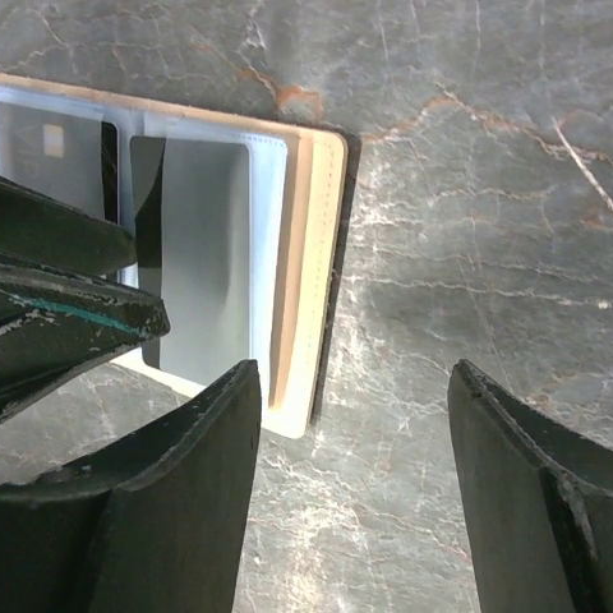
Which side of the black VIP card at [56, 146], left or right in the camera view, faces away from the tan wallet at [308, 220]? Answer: Left
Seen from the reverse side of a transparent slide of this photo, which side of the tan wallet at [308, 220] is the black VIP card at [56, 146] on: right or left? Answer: Right
